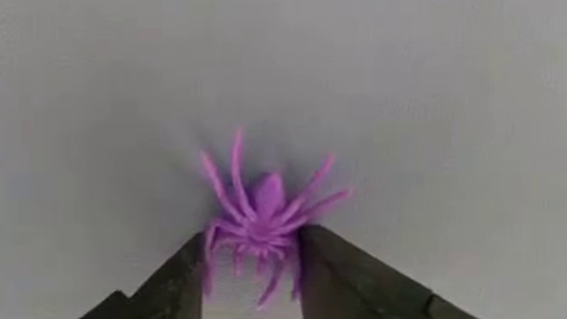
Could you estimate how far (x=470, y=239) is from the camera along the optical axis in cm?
10.7

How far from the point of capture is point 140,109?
3.58 inches

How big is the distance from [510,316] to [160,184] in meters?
0.074

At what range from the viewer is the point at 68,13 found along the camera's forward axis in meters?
0.085

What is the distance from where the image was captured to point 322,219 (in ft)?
0.334

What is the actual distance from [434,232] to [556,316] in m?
0.032

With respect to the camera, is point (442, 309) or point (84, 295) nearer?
point (442, 309)

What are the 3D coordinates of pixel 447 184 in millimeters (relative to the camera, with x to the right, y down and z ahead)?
(29, 5, 104)

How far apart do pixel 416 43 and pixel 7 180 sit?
3.01 inches

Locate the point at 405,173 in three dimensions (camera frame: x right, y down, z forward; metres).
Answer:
(0.022, 0.003, 0.102)

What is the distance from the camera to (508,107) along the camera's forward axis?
0.334 ft

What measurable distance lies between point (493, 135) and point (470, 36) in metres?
0.018

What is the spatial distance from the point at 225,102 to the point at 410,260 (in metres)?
0.047

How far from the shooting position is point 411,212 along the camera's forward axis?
0.104 meters

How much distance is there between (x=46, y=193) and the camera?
92 millimetres

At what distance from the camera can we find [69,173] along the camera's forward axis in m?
0.092

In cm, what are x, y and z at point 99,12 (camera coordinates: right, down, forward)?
(-3.1, -2.5, 8.6)

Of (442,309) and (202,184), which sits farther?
(202,184)

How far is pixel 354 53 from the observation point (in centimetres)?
9.5
